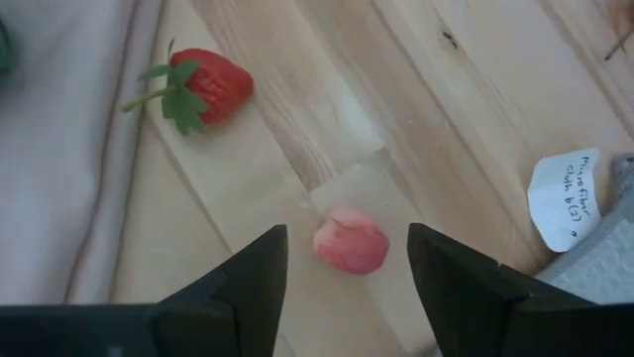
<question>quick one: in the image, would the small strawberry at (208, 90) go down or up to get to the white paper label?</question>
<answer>down</answer>
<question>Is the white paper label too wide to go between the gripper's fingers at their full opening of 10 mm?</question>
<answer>Yes.</answer>
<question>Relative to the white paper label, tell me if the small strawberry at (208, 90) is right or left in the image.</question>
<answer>left</answer>
